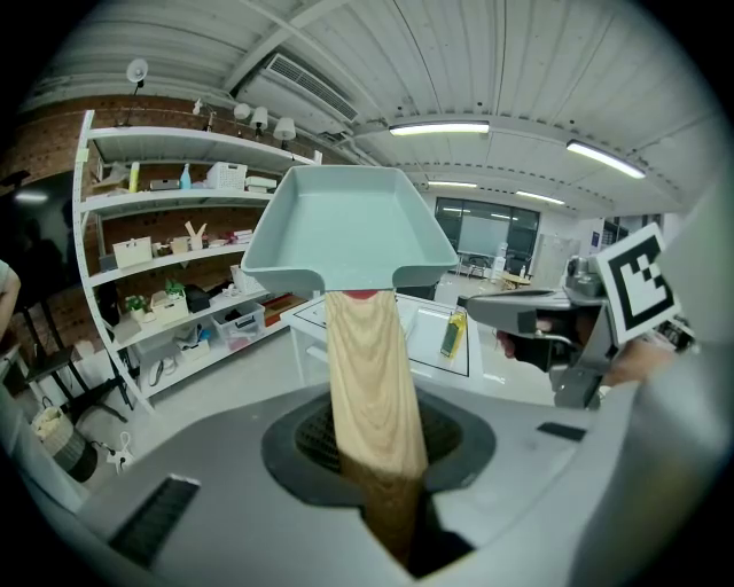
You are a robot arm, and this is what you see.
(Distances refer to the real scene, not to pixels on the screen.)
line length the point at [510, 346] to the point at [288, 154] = 1.99 m
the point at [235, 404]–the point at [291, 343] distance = 0.86 m
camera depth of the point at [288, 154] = 1.28 m
